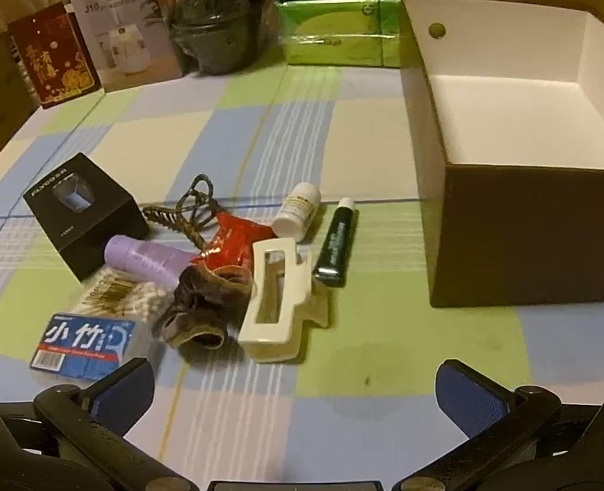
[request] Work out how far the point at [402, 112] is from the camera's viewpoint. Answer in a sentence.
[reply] The range from the camera to the point at [402, 112] is 44.2 cm.
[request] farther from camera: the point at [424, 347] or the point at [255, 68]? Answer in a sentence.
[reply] In this photo, of the point at [424, 347] and the point at [255, 68], the more distant one is the point at [255, 68].
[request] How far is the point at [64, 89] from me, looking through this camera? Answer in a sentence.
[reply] Judging by eye, the point at [64, 89] is 58.5 cm from the camera.
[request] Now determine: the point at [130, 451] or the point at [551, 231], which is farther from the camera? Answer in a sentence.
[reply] Of the point at [130, 451] and the point at [551, 231], the camera is farther from the point at [551, 231].
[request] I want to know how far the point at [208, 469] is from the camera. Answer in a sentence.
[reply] The point at [208, 469] appears at a camera distance of 21.7 cm.
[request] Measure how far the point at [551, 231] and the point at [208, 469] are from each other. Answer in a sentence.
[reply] The vector from the point at [551, 231] to the point at [208, 469] has a length of 23.2 cm.
